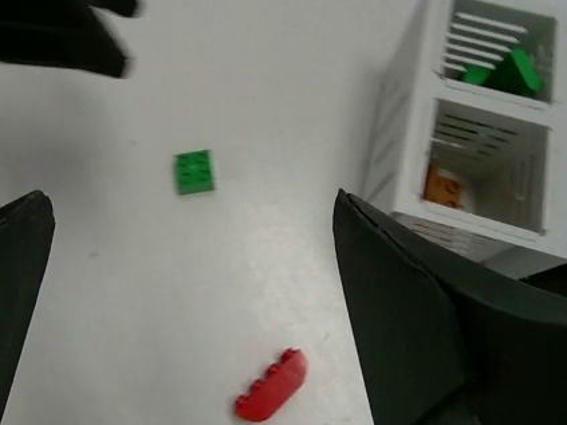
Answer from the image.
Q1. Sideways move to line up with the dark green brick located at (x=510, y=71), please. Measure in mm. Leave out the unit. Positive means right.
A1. 220

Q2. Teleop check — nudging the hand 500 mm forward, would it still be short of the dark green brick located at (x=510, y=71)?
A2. No.

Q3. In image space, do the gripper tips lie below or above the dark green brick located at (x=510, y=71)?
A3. Below.

